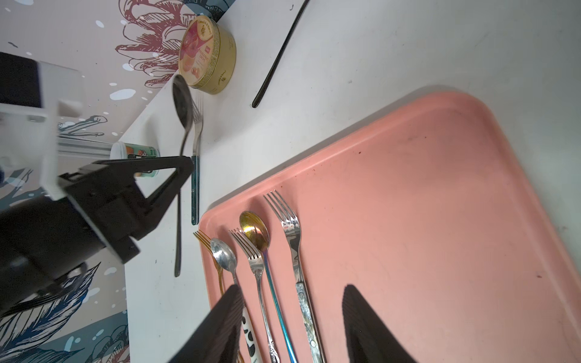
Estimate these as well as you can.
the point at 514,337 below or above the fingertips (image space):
below
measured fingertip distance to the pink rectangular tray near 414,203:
5.5 inches
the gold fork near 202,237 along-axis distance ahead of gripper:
7.4 inches
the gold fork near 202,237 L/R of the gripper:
left
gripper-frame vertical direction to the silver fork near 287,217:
down
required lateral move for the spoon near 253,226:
left
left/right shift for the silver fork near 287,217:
left 0.2 inches
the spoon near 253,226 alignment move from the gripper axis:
left 1.9 inches and down 3.0 inches
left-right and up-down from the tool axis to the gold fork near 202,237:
left 5.6 inches and down 5.3 inches
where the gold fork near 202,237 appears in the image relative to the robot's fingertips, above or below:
above
